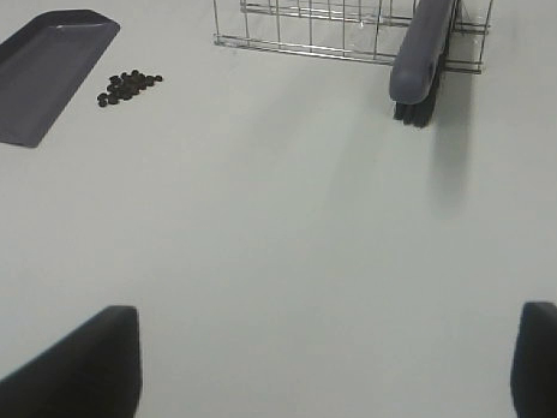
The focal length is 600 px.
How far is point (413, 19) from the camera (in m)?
0.510
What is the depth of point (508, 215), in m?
0.490
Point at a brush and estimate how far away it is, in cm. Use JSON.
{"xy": [425, 31], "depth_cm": 48.2}
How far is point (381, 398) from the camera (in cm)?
38.0
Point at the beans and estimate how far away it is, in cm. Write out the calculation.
Position in the image: (129, 88)
Edges: (98, 96), (154, 75)
Apparent span = √((154 - 98)² + (96 - 75)²) = 60 px
True span ≈ 6.0 cm
Depth = focal length × true span / apparent span = 600 × 6.0 / 60 = 60.0 cm
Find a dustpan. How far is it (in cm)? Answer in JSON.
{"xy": [16, 85], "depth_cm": 61.8}
